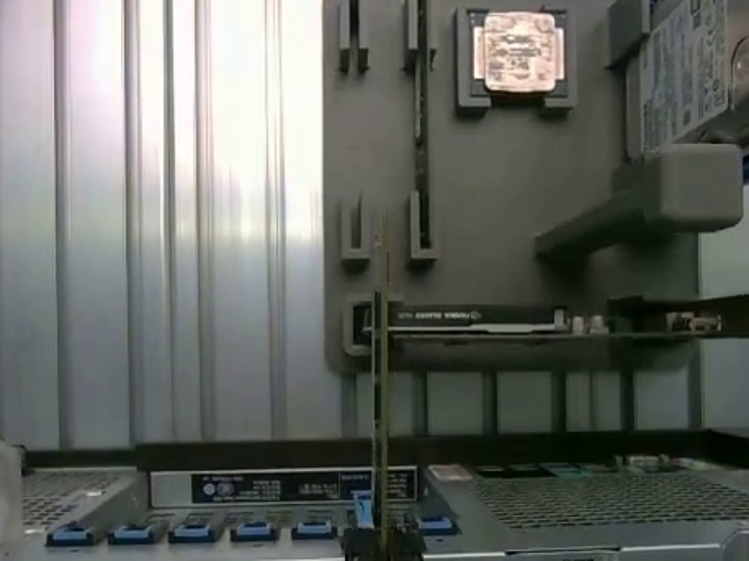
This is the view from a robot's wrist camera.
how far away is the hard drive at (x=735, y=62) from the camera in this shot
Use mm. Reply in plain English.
The hard drive at (x=735, y=62) is at a depth of 258 mm.
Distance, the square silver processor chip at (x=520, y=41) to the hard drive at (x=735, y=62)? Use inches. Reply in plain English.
Measured in 3D, the distance from the square silver processor chip at (x=520, y=41) to the hard drive at (x=735, y=62) is 4.6 in.
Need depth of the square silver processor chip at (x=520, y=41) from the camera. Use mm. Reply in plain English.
From the lens, the square silver processor chip at (x=520, y=41) is about 344 mm away.
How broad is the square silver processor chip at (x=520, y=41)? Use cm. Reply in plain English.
Side to side, the width of the square silver processor chip at (x=520, y=41) is about 4.3 cm.
